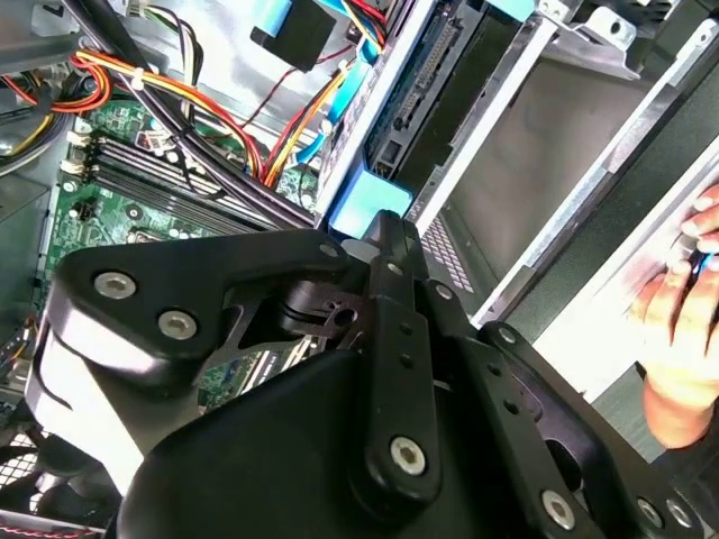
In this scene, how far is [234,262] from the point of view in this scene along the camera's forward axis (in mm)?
92

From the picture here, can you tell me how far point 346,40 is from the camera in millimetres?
278

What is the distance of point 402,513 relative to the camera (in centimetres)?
6.0

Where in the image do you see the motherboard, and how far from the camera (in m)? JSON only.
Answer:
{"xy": [114, 215], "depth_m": 0.315}

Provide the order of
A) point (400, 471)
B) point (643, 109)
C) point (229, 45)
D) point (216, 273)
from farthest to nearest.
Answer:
point (229, 45)
point (643, 109)
point (216, 273)
point (400, 471)

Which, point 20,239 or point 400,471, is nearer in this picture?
point 400,471

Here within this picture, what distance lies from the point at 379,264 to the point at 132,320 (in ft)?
0.216

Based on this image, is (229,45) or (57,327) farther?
(229,45)

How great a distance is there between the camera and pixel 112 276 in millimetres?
74

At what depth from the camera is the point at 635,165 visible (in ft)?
0.489

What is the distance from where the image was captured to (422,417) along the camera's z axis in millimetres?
72

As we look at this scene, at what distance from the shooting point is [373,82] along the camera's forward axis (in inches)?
6.99

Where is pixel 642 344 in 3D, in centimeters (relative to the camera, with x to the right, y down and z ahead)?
(25.2, 6.9, 39.2)

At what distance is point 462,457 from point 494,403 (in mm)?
12

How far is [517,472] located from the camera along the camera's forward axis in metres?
0.071

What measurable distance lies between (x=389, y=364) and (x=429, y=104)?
0.108 meters

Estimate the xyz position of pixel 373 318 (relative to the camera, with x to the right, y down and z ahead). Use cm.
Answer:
(0.3, 1.1, 9.3)

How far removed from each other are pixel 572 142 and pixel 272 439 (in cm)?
19.9
